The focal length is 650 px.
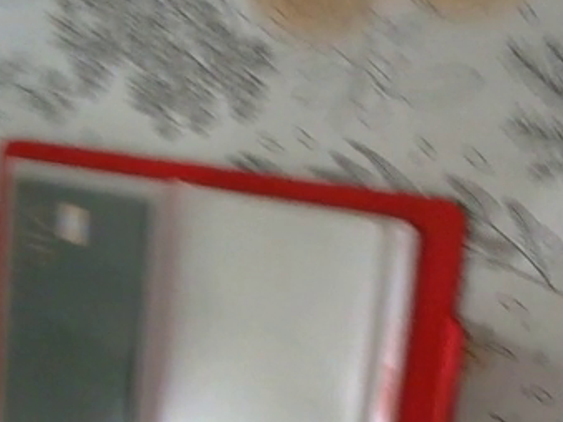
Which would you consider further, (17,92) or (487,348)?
(17,92)

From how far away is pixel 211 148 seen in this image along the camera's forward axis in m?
0.194

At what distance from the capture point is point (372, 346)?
171mm

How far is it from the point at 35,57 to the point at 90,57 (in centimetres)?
2.3

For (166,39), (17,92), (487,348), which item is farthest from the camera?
(17,92)

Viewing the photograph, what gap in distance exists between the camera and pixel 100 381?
21.1 cm

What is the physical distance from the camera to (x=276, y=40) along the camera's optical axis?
0.183 metres

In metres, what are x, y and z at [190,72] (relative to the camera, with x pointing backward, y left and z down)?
(-0.197, 0.026, -0.040)

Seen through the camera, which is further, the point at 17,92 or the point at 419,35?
the point at 17,92

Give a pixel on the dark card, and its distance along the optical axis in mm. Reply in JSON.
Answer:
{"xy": [72, 314], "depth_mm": 218}

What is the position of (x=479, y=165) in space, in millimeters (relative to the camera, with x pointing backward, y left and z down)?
(-157, -49, -11)

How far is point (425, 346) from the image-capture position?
0.535 ft

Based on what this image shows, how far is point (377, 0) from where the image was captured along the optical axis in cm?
16.8

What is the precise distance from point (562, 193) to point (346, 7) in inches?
2.92

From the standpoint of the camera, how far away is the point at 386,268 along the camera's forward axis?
0.554 ft

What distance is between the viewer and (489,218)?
15.6 cm

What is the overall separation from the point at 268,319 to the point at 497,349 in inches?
2.57

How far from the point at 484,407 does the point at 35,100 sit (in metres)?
0.171
